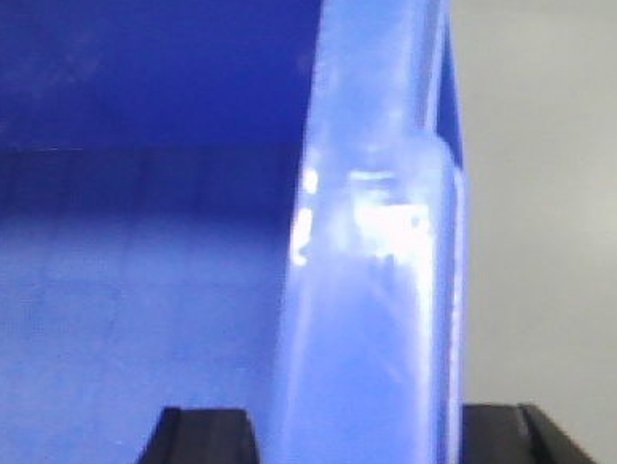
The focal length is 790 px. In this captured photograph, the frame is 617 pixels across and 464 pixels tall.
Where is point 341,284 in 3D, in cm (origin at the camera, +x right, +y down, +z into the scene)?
(0.4, 0.7, 10.1)

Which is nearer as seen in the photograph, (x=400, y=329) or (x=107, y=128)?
(x=400, y=329)

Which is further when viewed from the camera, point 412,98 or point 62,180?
point 62,180

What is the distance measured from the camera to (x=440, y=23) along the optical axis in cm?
12.2

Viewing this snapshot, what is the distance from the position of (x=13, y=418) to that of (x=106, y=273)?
0.06 m

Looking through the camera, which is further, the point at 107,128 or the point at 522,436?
the point at 107,128

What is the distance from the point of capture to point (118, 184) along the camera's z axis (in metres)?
0.33

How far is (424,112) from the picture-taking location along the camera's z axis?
0.12 metres

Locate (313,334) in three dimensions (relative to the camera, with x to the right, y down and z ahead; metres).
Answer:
(0.001, 0.013, 0.099)

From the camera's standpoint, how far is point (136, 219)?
0.32 meters

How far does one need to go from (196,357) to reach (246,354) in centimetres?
2.0

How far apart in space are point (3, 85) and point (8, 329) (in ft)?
0.28

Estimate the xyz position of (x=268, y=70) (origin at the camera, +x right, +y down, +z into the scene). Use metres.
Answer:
(-0.013, -0.051, 0.249)

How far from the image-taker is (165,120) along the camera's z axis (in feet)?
0.96

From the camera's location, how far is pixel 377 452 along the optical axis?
90 millimetres

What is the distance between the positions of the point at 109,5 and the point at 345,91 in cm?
13.6

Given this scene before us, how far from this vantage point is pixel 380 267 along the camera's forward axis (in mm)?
102

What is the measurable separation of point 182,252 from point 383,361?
0.23 meters

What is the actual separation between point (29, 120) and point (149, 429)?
122 millimetres

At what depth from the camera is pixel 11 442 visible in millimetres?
287

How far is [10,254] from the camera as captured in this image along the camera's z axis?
31.8 centimetres
